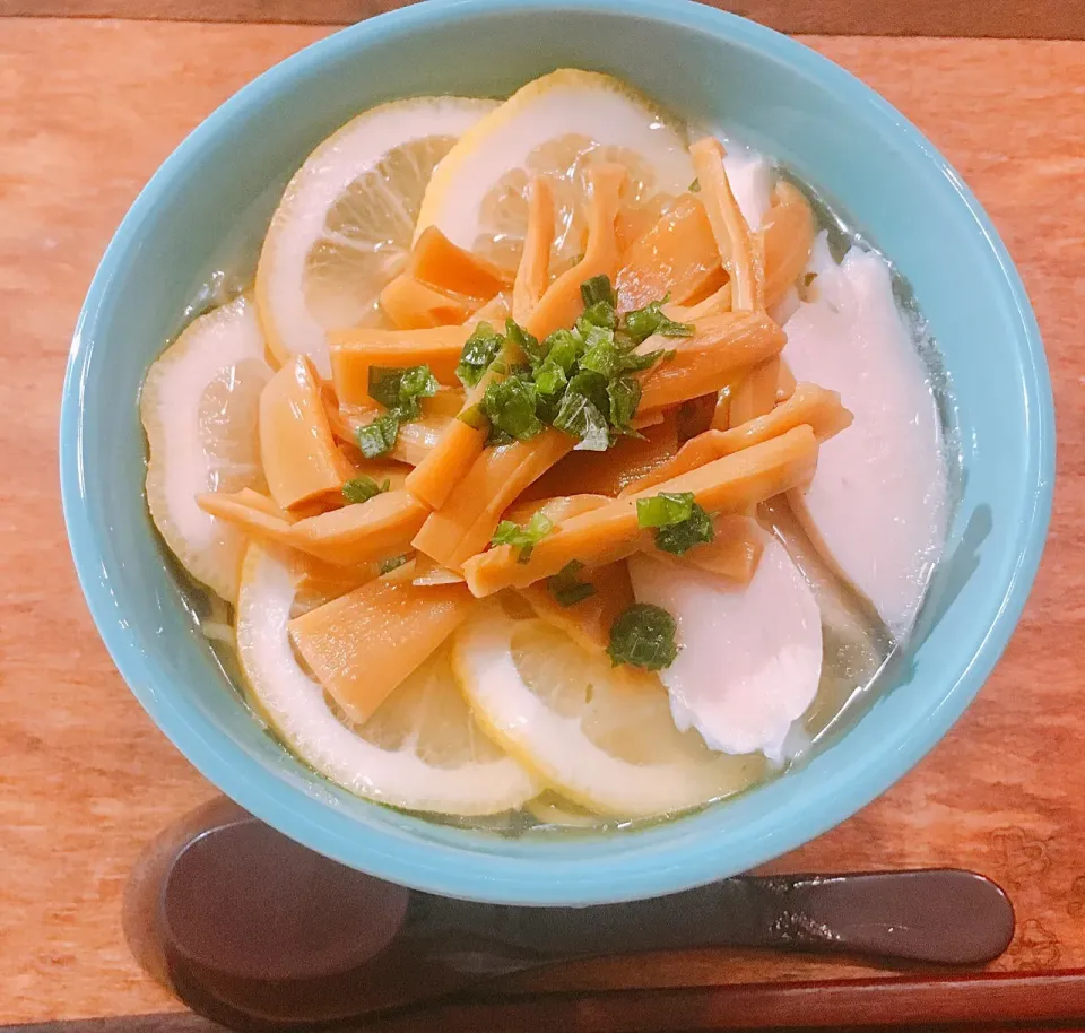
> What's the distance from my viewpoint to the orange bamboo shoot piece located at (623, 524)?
23 cm
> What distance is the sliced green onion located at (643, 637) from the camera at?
25 cm
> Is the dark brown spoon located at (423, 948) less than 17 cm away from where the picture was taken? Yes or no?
No
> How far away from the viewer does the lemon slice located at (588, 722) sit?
25 cm
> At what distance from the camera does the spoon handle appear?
27 cm
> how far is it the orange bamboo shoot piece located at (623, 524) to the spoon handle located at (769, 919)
9 cm
